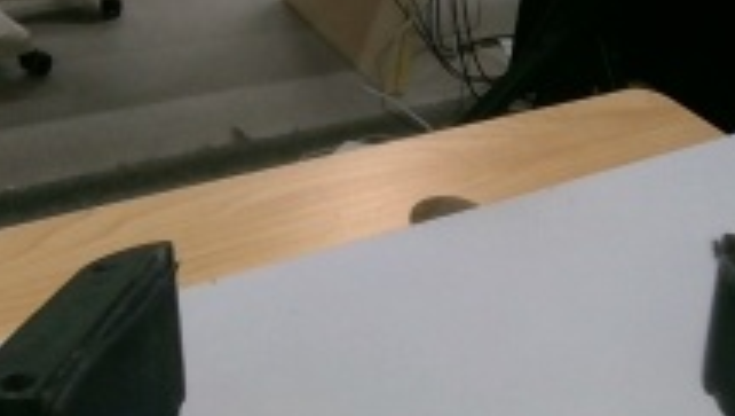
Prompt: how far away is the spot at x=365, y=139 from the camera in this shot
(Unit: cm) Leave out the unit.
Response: 162.9

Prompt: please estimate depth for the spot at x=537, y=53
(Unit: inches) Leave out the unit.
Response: 56.3

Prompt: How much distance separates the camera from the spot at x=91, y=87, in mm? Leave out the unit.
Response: 1682

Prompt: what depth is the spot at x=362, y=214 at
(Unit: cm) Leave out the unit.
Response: 41.9

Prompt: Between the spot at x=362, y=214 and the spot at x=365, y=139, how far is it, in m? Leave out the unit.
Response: 1.219

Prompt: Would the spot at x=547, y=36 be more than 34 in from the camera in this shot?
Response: Yep

